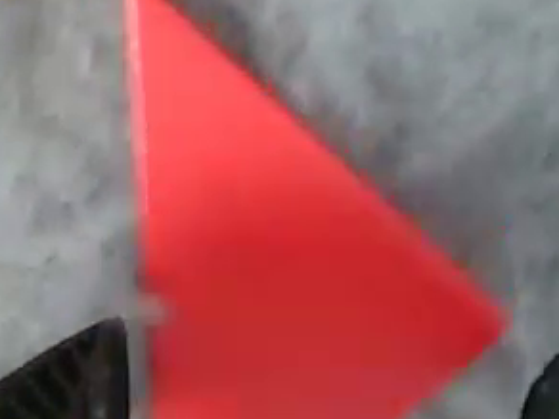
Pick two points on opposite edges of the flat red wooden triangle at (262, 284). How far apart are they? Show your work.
Physical size ≈ 4.2 cm
Edges: (149, 293), (464, 270)
Size in the image = √((464 − 149)² + (293 − 270)²) = 316 px
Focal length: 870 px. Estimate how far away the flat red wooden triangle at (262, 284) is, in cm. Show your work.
Distance = focal length × physical size / size in the image = 870 × 4.2 / 316 = 11.6 cm
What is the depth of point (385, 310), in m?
0.118
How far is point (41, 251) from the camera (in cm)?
12.2
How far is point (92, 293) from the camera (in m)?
0.124
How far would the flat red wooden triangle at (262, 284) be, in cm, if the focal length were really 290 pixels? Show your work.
Distance = focal length × physical size / size in the image = 290 × 4.2 / 316 = 3.9 cm
